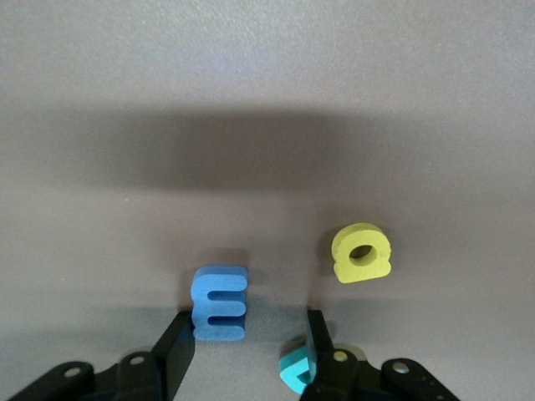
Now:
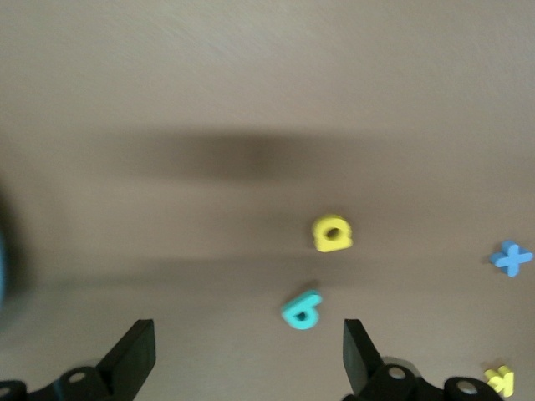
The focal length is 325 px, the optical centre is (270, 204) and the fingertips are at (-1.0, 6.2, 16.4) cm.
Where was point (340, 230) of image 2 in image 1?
[374, 248]
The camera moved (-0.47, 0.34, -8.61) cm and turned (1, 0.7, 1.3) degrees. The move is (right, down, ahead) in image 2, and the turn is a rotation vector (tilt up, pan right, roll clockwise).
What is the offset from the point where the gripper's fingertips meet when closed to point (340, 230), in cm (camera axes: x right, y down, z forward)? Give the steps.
Same point in image 1: (374, 248)
Lens distortion: small
With the camera's turn undone = (374, 248) rotated by (-1, -0.7, -1.3) degrees = (371, 251)
Shift in x = 371 - 340 = 31 px
Pixels from centre = 371 - 270 = 101 px
Depth = (focal length · move right - pixels from centre · move ahead) / shift = (325 · (-0.47) - 101 · (-8.61)) / 31 = (-152.75 - (-869.61)) / 31 = 716.86 / 31 = 23.1 cm
Right of the camera = (x - centre x) · depth / focal length = (340 - 270) · 23.1 / 325 = 5.0 cm
Down from the camera = (y - centre y) · depth / focal length = (230 - 204) · 23.1 / 325 = 1.8 cm
From the fingertips = (right, down, depth) - fingertips = (5.0, 1.8, 23.1) - (-1.0, 6.2, 16.4) = (6.0, -4.4, 6.7) cm
Would closing now pinch that exact spot? no
